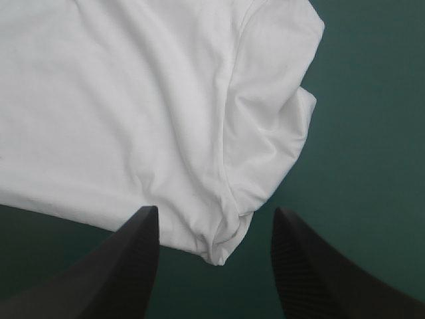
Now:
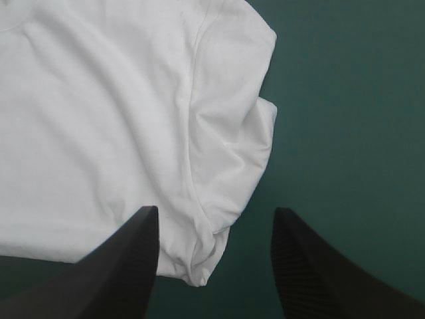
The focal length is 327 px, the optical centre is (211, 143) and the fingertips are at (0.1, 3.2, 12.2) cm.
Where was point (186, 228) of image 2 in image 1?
[212, 207]
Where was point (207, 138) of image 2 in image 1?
[243, 122]
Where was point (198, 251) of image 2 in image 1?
[222, 230]
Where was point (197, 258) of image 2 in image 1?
[220, 237]
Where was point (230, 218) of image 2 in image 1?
[256, 203]
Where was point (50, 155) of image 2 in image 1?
[86, 121]
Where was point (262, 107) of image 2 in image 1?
[301, 97]
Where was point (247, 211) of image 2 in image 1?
[271, 200]
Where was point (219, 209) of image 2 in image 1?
[247, 192]
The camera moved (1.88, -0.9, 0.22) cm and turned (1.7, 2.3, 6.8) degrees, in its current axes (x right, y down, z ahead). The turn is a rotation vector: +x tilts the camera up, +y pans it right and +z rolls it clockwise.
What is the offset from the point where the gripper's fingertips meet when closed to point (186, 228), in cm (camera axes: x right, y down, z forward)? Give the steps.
Same point in image 1: (212, 207)
Lens distortion: small
With the camera's turn undone = (212, 207) rotated by (-1.7, -2.3, -6.8) degrees = (207, 217)
Disparity in x = 207 - 186 = 21 px
Pixels from centre = 207 - 211 = -4 px
Depth = (focal length * move right - pixels from centre * move ahead) / disparity = (327 * 1.88 - (-4) * 0.22) / 21 = (614.76 - (-0.88)) / 21 = 615.64 / 21 = 29.3 cm
Right of the camera = (x - centre x) * depth / focal length = (186 - 211) * 29.3 / 327 = -2.2 cm
Down from the camera = (y - centre y) * depth / focal length = (228 - 143) * 29.3 / 327 = 7.6 cm
From the fingertips = (right, down, depth) - fingertips = (-2.2, 7.6, 29.3) - (0.1, 3.2, 12.2) = (-2.3, 4.4, 17.1) cm
Would closing now pinch that exact spot? no
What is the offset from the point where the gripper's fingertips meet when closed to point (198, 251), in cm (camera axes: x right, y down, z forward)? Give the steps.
Same point in image 1: (222, 230)
Lens distortion: small
With the camera's turn undone = (222, 230) rotated by (-1.7, -2.3, -6.8) degrees = (220, 239)
Disparity in x = 220 - 198 = 22 px
Pixels from centre = 220 - 211 = 9 px
Depth = (focal length * move right - pixels from centre * move ahead) / disparity = (327 * 1.88 - 9 * 0.22) / 22 = (614.76 - 1.98) / 22 = 612.78 / 22 = 27.9 cm
Right of the camera = (x - centre x) * depth / focal length = (198 - 211) * 27.9 / 327 = -1.1 cm
Down from the camera = (y - centre y) * depth / focal length = (251 - 143) * 27.9 / 327 = 9.2 cm
From the fingertips = (right, down, depth) - fingertips = (-1.1, 9.2, 27.9) - (0.1, 3.2, 12.2) = (-1.2, 6.0, 15.7) cm
Would closing now pinch that exact spot? no
